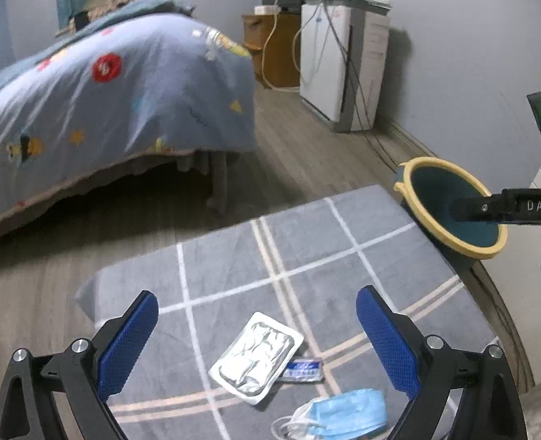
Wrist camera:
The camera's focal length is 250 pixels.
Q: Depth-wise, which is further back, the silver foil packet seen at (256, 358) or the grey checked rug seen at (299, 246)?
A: grey checked rug
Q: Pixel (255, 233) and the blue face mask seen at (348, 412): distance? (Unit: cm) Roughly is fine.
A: 27
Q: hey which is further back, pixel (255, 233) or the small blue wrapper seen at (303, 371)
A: pixel (255, 233)
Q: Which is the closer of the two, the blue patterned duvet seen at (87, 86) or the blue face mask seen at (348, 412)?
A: blue face mask
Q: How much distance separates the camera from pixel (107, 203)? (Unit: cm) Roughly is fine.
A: 74
